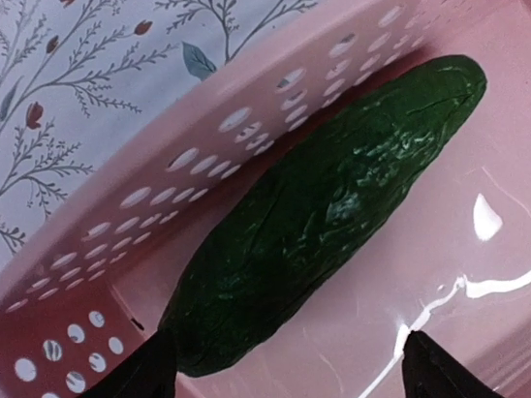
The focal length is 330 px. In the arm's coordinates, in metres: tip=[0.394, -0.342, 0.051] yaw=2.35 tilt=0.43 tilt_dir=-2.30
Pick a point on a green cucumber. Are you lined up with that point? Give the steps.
Green cucumber: at (333, 190)
Where the gripper would land: (291, 329)
Error right in the picture ≈ 0.013 m
Error up in the picture ≈ 0.049 m
Picture right, in the arm's axes = (cos(yaw), sin(yaw)) = (cos(2.35), sin(2.35)) = (-0.703, 0.711)
Picture up, in the arm's axes = (-sin(yaw), cos(yaw)) = (-0.711, -0.703)
Move = error right * picture right + error up * picture up = 0.013 * (-0.703, 0.711) + 0.049 * (-0.711, -0.703) = (-0.044, -0.025) m
Target = tip + move = (0.394, -0.342) + (-0.044, -0.025) = (0.350, -0.367) m
Length of the move = sqrt((-0.044)^2 + (-0.025)^2) = 0.051 m
Lined up (within 0.02 m)? 0.051 >= 0.02, so no
